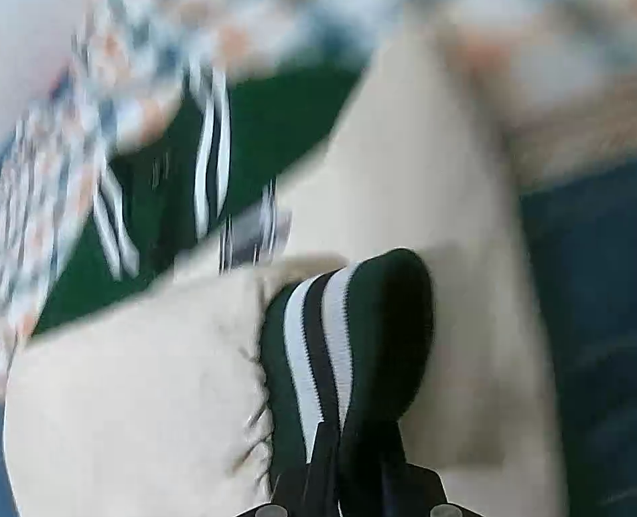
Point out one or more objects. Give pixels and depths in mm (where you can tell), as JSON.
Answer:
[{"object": "cream sleeve", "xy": [126, 402], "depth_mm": 226}, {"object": "collar", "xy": [205, 156]}]

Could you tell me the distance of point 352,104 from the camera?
0.22m

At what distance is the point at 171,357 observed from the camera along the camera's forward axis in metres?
0.21

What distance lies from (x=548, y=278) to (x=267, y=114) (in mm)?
198

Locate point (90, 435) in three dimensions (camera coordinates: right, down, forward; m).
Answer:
(-0.170, 0.118, 0.241)

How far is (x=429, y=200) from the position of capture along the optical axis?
0.18 meters

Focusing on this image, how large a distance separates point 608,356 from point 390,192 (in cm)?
12.0

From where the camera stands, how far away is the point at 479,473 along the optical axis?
131 millimetres

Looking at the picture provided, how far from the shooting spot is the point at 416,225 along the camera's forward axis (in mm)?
177

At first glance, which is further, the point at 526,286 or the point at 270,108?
the point at 270,108

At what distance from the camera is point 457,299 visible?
0.16m

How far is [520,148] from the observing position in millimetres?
166

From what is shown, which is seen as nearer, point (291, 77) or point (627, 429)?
point (627, 429)

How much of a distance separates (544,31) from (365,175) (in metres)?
0.13

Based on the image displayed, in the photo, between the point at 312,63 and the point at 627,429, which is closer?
the point at 627,429

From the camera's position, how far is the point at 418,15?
0.22 metres

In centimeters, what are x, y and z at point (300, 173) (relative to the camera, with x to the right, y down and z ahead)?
(-1.1, -4.8, 22.5)

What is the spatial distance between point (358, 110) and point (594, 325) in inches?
6.36
